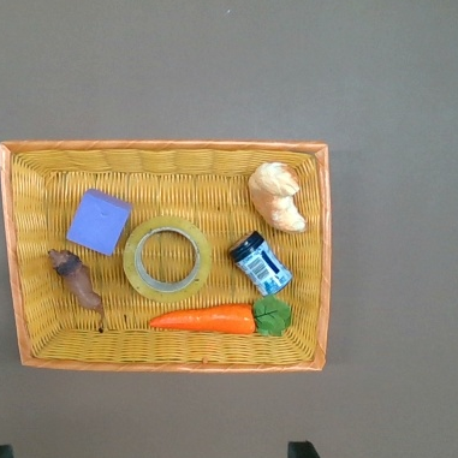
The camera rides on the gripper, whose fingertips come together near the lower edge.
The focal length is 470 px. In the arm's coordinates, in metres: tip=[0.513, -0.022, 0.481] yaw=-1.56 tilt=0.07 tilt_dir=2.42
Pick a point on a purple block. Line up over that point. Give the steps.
Purple block: pixel (101, 215)
Going straight down, the gripper lands at: (187, 265)
Error right in the image ≈ -0.103 m
Error up in the image ≈ 0.071 m
Image right, in the arm's axes = (cos(yaw), sin(yaw)) = (cos(-1.56), sin(-1.56)) = (0.011, -1.000)
Image up, in the arm's axes = (-sin(yaw), cos(yaw)) = (1.000, 0.011)
Move = error right * image right + error up * image up = -0.103 * (0.011, -1.000) + 0.071 * (1.000, 0.011) = (0.070, 0.104) m
Target = tip + move = (0.513, -0.022) + (0.070, 0.104) = (0.583, 0.082) m
Distance to move = sqrt(0.070^2 + 0.104^2) = 0.125 m
Lined up to begin with (within 0.02 m)? 0.125 >= 0.02, so no
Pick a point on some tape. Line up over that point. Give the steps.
Tape: pixel (147, 285)
Going straight down, the gripper lands at: (187, 265)
Error right in the image ≈ -0.052 m
Error up in the image ≈ -0.019 m
Image right, in the arm's axes = (cos(yaw), sin(yaw)) = (cos(-1.56), sin(-1.56)) = (0.011, -1.000)
Image up, in the arm's axes = (-sin(yaw), cos(yaw)) = (1.000, 0.011)
Move = error right * image right + error up * image up = -0.052 * (0.011, -1.000) + (-0.019) * (1.000, 0.011) = (-0.020, 0.052) m
Target = tip + move = (0.513, -0.022) + (-0.020, 0.052) = (0.493, 0.030) m
Distance to move = sqrt((-0.020)^2 + 0.052^2) = 0.056 m
Lined up to begin with (within 0.02 m)? 0.056 >= 0.02, so no
